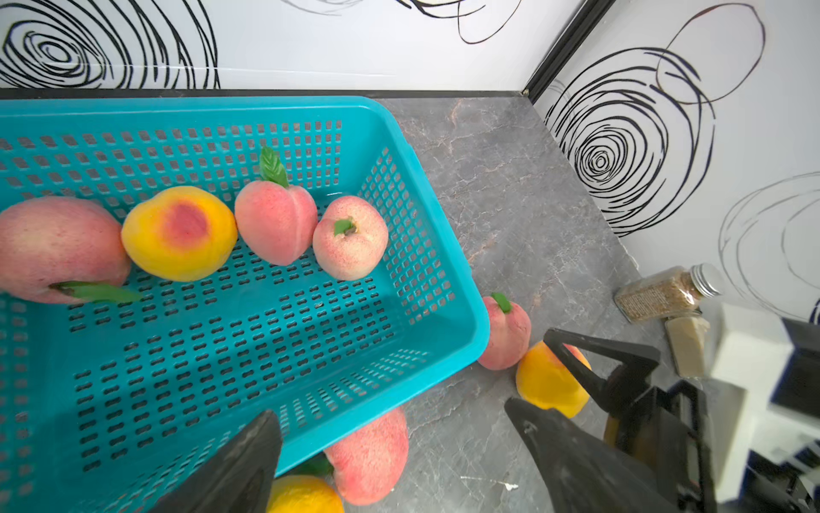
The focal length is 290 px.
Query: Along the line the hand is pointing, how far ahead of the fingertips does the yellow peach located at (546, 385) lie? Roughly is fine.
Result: around 15 centimeters
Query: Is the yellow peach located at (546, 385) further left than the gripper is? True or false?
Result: false
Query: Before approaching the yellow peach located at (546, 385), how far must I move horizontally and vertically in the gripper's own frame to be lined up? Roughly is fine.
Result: 15 centimeters right, then 16 centimeters down
